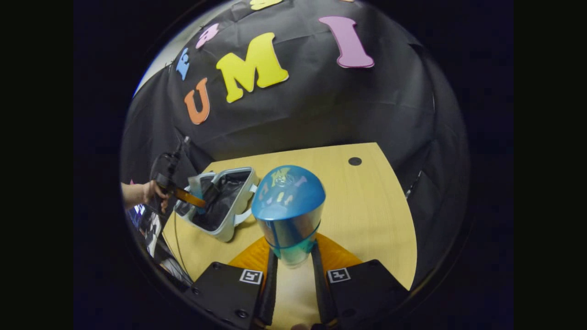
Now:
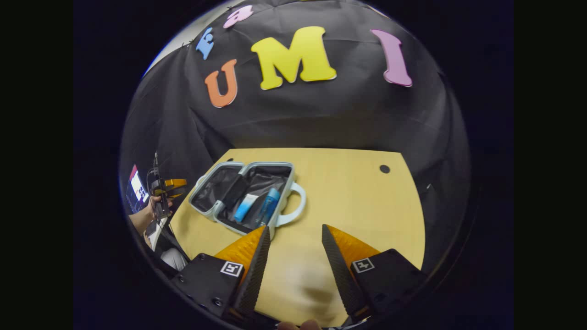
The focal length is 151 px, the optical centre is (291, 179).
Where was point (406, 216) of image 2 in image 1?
[379, 209]
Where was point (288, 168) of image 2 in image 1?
[249, 172]
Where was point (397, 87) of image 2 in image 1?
[357, 71]
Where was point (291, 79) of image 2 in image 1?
[250, 89]
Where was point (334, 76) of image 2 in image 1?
[286, 77]
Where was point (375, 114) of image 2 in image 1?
[337, 106]
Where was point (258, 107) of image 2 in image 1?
[227, 120]
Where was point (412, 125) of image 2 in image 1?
[380, 111]
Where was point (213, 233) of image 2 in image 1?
[195, 240]
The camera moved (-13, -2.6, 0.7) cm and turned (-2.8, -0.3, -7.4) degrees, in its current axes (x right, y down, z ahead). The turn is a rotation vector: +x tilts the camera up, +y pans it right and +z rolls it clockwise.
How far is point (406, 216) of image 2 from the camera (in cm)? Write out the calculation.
Same point in image 1: (379, 209)
Lens distortion: too large to triangulate
Estimated depth ≈ 36.6 cm
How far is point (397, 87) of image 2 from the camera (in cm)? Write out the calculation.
Same point in image 1: (357, 71)
Lens distortion: too large to triangulate
Estimated depth ≈ 40.5 cm
